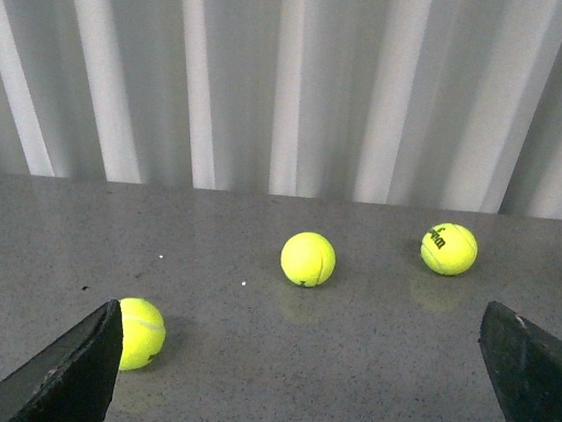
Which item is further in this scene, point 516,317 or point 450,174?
point 450,174

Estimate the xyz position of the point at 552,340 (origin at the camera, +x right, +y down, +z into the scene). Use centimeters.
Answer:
(5.3, 2.5, 8.7)

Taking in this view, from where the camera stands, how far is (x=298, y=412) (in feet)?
1.282

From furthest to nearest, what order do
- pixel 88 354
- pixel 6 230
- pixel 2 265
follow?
pixel 6 230 → pixel 2 265 → pixel 88 354

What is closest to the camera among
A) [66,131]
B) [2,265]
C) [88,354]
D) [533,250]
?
[88,354]

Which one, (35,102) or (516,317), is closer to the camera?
(516,317)

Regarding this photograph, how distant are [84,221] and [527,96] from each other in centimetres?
68.4

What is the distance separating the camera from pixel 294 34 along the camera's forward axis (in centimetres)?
63.4

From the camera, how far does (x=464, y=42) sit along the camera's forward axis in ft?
2.159

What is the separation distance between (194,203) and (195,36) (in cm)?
25.6

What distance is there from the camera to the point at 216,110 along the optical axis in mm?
691

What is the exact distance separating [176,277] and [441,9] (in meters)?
0.506

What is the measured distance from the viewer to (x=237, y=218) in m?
0.693

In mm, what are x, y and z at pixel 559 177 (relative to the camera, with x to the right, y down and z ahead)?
(454, -54, 738)

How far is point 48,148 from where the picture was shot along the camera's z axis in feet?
2.407

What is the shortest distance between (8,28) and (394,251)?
2.120ft

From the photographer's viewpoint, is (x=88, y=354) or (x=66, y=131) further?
(x=66, y=131)

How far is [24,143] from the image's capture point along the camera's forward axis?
741 millimetres

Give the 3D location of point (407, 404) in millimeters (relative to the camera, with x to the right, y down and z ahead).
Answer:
(118, 182, 409)

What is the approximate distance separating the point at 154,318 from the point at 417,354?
0.906 feet

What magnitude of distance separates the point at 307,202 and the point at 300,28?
0.910 feet

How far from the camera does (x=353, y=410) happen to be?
39.9 centimetres

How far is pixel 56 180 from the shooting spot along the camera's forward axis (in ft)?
2.515
